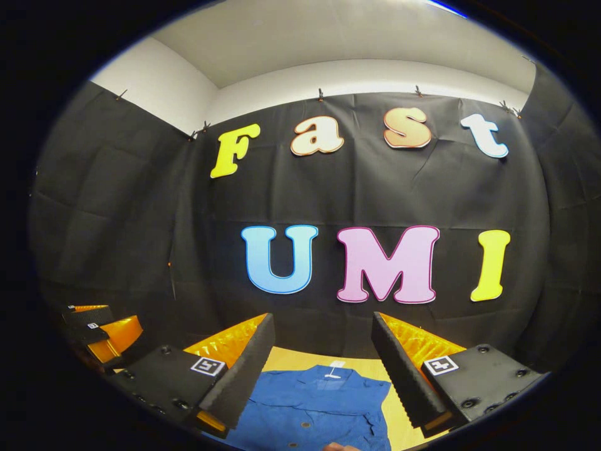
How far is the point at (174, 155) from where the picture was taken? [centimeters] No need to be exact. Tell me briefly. From the viewpoint of this photo, the point at (174, 155) is 94 cm away.
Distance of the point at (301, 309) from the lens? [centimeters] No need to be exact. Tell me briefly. The z-distance from the camera to the point at (301, 309) is 72 cm.
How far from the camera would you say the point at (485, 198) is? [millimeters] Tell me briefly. The depth of the point at (485, 198) is 473 mm.
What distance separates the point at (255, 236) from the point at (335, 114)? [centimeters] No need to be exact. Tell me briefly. The distance separating the point at (255, 236) and the point at (335, 114) is roughly 72 cm.
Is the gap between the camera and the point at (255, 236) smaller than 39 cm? No.
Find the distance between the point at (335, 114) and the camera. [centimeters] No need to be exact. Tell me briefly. The point at (335, 114) lies at roughly 77 cm from the camera.
